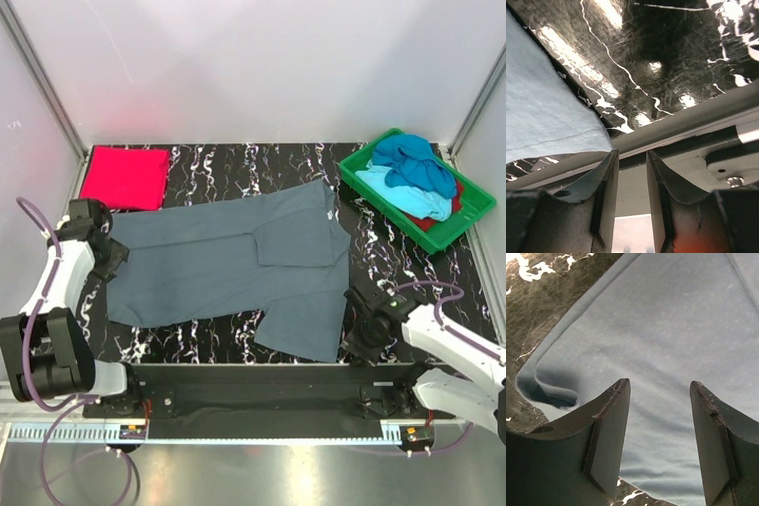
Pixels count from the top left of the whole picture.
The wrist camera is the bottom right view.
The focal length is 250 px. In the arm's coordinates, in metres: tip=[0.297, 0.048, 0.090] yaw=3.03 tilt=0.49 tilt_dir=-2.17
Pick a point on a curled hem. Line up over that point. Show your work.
Curled hem: pixel (548, 389)
Where the gripper would land: (638, 339)
Error right in the image ~ -0.080 m
Error up in the image ~ -0.034 m
Image right, in the arm's axes = (cos(yaw), sin(yaw)) = (cos(3.03), sin(3.03)) = (-0.994, 0.111)
Image up, in the arm's axes = (-sin(yaw), cos(yaw)) = (-0.111, -0.994)
Move = error right * image right + error up * image up = -0.080 * (-0.994, 0.111) + (-0.034) * (-0.111, -0.994) = (0.083, 0.025) m
Target = tip + move = (0.297, 0.048) + (0.083, 0.025) = (0.380, 0.073) m
Distance to move = sqrt(0.083**2 + 0.025**2) = 0.087 m
Already lined up (within 0.02 m)? 0.087 >= 0.02, so no
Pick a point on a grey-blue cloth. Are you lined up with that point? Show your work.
Grey-blue cloth: pixel (712, 315)
Where the gripper would land: (638, 339)
Error right in the image ~ 0.070 m
Error up in the image ~ 0.019 m
Image right, in the arm's axes = (cos(yaw), sin(yaw)) = (cos(3.03), sin(3.03)) = (-0.994, 0.111)
Image up, in the arm's axes = (-sin(yaw), cos(yaw)) = (-0.111, -0.994)
Move = error right * image right + error up * image up = 0.070 * (-0.994, 0.111) + 0.019 * (-0.111, -0.994) = (-0.072, -0.011) m
Target = tip + move = (0.297, 0.048) + (-0.072, -0.011) = (0.225, 0.037) m
Distance to move = sqrt((-0.072)**2 + (-0.011)**2) = 0.073 m
Lined up (within 0.02 m)? 0.073 >= 0.02, so no
